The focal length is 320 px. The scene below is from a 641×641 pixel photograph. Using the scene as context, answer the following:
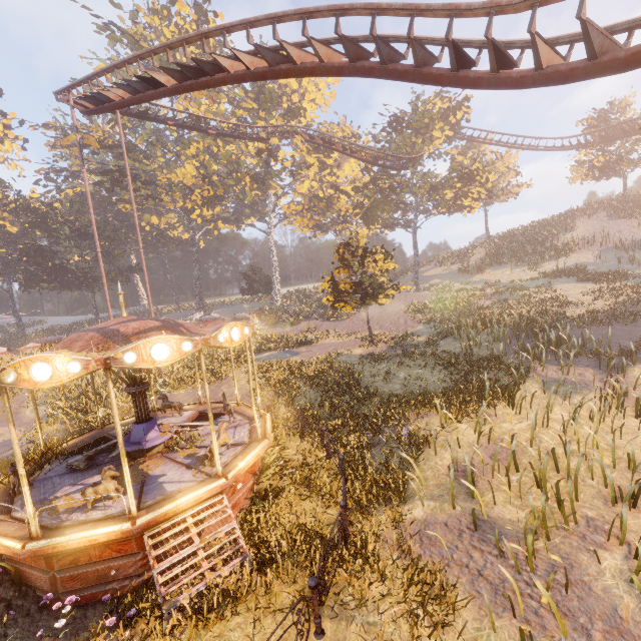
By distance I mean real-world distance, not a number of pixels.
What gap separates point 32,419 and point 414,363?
2300 cm

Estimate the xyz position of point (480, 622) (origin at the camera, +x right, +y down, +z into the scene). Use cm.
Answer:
(275, 519, 551)

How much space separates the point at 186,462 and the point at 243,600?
162 inches

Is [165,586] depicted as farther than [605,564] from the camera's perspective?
Yes

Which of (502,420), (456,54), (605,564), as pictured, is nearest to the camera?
(605,564)

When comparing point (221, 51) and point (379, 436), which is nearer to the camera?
point (379, 436)

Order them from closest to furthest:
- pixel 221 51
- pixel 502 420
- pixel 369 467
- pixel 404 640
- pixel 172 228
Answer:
pixel 404 640 → pixel 369 467 → pixel 502 420 → pixel 221 51 → pixel 172 228

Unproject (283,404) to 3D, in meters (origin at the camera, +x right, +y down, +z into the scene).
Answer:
(-1.77, 4.04, 15.50)

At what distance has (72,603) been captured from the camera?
698 cm

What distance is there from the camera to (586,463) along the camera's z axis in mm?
8234

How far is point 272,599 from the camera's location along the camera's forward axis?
6.19 m

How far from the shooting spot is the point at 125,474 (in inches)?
267

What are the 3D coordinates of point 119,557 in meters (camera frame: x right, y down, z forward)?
(-4.46, 5.27, 7.12)

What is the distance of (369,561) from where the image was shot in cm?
665

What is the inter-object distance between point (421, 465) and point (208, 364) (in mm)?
16285

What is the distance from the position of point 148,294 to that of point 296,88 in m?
36.3

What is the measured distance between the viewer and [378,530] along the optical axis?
7.50 meters

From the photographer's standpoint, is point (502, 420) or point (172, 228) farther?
point (172, 228)

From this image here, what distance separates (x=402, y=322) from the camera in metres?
26.4

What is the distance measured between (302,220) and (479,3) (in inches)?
1513

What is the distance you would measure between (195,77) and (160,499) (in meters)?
13.3

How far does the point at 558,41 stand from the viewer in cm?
679

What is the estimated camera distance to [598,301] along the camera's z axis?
2030 cm
